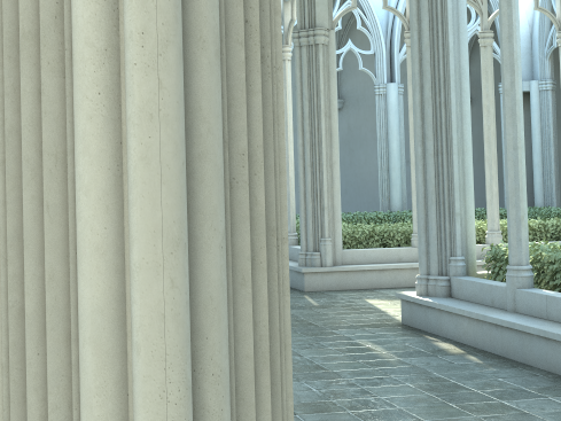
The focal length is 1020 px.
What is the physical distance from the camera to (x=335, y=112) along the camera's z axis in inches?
636

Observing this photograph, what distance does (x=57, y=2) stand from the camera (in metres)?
2.20

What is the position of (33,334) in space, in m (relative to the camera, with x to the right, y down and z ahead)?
(-0.55, 0.27, 2.23)

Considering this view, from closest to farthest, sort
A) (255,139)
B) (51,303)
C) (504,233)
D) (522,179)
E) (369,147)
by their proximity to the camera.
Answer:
(51,303)
(255,139)
(522,179)
(504,233)
(369,147)

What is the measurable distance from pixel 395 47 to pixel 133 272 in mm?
23876

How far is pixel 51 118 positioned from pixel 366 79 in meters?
28.0

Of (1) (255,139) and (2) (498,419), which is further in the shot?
(2) (498,419)

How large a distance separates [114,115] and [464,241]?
9732 mm

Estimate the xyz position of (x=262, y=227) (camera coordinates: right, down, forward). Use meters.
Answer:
(-0.04, 0.04, 2.37)

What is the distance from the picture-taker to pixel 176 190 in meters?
2.10

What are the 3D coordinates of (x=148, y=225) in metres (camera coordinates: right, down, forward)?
(-0.27, 0.03, 2.08)

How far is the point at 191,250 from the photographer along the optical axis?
2189 millimetres

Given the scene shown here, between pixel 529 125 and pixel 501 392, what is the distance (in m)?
19.5

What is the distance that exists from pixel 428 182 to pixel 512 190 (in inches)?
63.0

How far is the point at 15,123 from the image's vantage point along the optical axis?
2253mm

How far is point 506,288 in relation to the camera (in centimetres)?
1021

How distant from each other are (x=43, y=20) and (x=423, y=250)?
32.0 ft

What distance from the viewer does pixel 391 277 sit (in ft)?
53.0

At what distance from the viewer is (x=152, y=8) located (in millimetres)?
2071

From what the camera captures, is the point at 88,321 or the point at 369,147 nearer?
the point at 88,321

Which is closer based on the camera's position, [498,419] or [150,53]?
[150,53]

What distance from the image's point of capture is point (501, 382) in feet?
28.0

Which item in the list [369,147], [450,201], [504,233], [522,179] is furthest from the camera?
[369,147]
